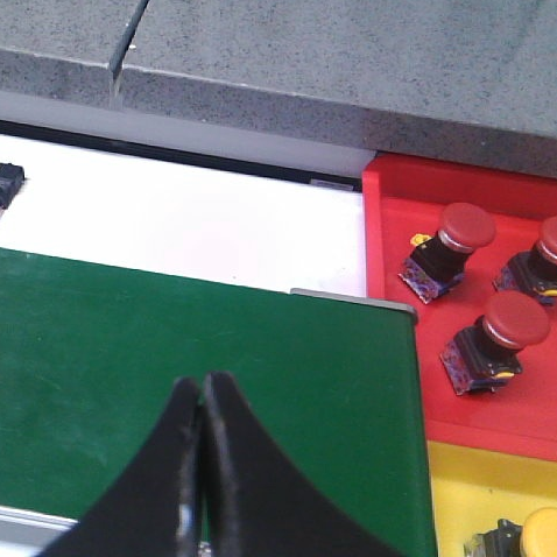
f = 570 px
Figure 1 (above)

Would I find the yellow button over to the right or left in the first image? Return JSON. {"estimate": "right"}
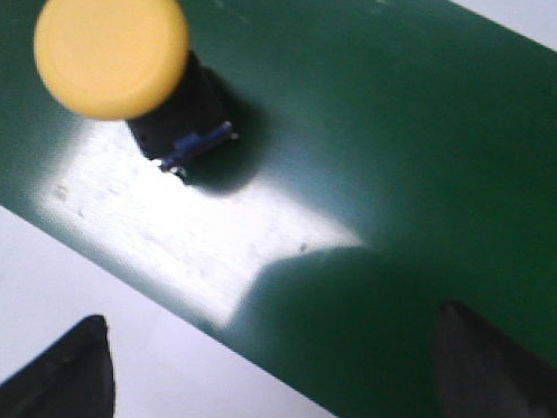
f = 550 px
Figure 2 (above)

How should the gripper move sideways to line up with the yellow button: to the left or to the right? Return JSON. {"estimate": "left"}
